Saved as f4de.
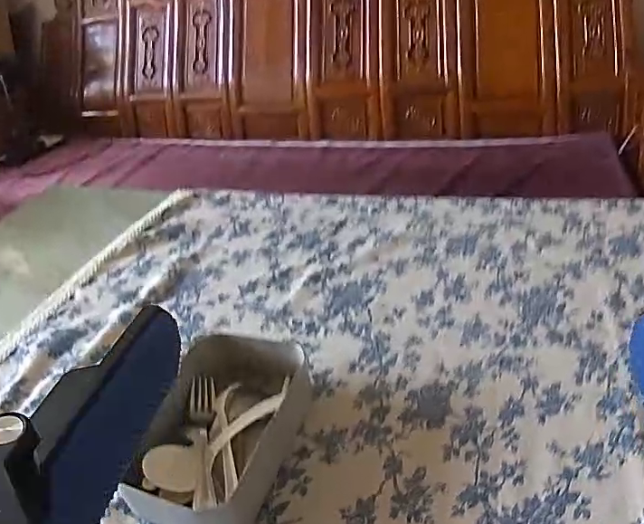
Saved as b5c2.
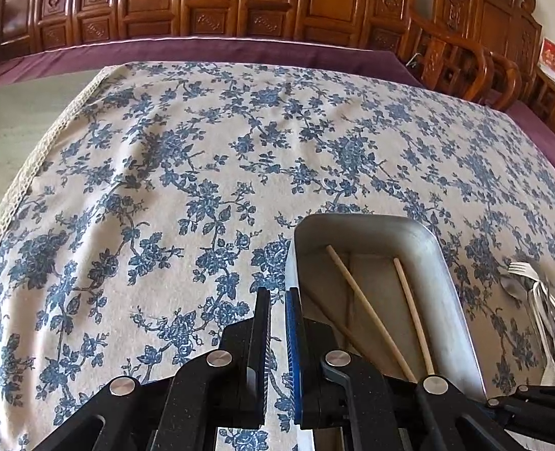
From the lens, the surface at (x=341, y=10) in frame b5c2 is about 98.2cm away.
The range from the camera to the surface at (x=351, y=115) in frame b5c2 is 45.7cm.
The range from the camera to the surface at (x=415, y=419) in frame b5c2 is 6.3cm.
